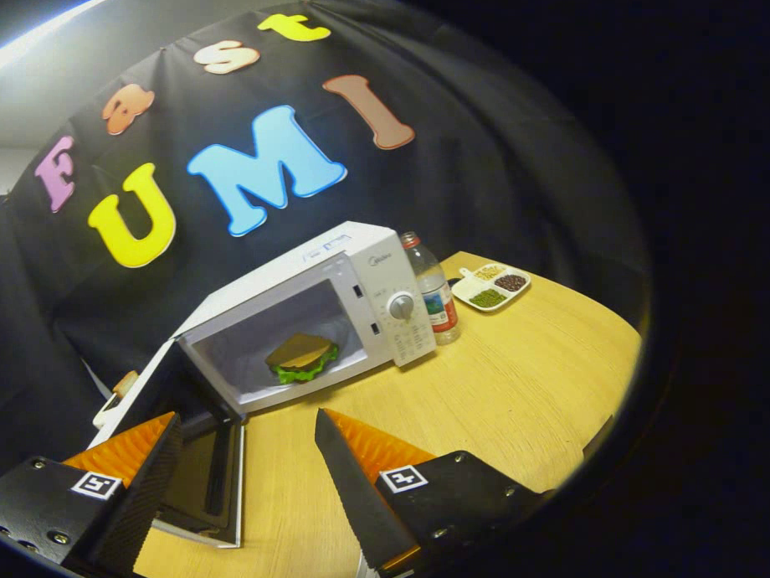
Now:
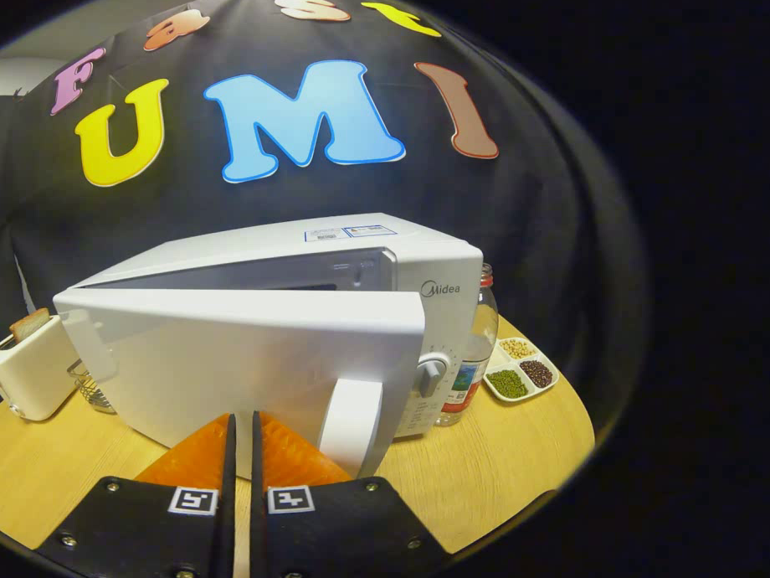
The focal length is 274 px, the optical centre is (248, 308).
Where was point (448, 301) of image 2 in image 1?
[388, 263]
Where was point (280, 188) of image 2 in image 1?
[274, 227]
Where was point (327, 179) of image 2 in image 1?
[303, 209]
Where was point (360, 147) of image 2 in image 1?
[315, 178]
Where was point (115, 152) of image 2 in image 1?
[136, 236]
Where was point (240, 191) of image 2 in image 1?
[247, 240]
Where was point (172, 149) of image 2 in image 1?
[182, 222]
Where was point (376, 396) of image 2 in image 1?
[361, 307]
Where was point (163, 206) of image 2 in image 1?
[194, 267]
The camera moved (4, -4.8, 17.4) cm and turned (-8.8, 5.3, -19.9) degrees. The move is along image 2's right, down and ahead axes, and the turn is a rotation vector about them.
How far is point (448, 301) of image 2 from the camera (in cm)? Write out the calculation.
Same point in image 1: (388, 263)
Lens distortion: too large to triangulate
Depth by eye ≈ 14.6 cm
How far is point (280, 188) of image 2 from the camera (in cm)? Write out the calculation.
Same point in image 1: (274, 227)
Lens distortion: too large to triangulate
Depth by eye ≈ 45.5 cm
